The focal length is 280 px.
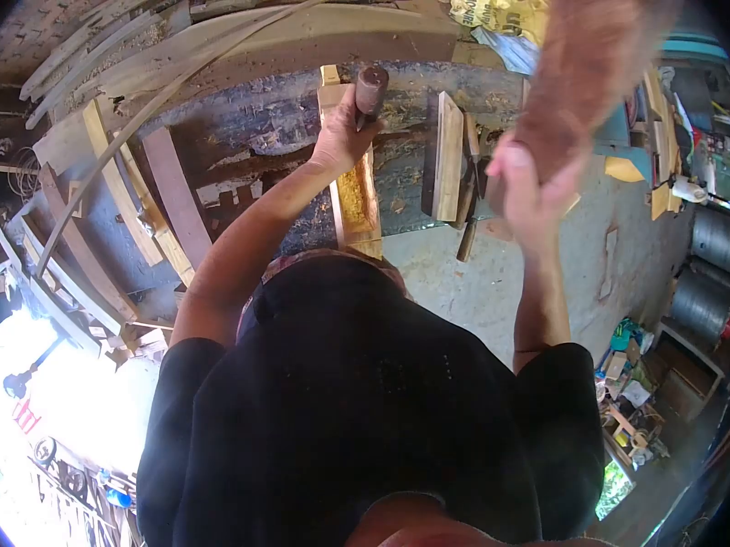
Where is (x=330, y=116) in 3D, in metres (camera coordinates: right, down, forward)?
(-0.041, -0.194, 0.307)

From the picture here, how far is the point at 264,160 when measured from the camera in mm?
668

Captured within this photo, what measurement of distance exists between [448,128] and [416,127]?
0.281ft

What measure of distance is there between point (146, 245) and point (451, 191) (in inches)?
27.28

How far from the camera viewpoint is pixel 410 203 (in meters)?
0.593

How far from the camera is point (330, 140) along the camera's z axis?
1.010 ft

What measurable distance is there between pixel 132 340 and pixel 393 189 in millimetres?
1631

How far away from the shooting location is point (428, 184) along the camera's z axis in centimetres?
58.6

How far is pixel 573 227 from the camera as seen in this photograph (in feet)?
5.129

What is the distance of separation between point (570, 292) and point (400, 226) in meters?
1.933

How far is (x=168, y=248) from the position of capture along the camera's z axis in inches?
20.20

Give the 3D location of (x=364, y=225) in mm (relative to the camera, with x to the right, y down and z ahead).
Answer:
(-1, -95, 553)

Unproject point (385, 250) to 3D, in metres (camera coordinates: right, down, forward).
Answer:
(0.099, -0.110, 1.325)

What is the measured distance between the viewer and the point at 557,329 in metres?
0.277

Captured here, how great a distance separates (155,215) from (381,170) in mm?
508

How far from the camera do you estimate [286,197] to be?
0.964 ft

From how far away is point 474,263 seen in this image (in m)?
1.461

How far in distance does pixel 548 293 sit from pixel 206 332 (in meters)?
0.347
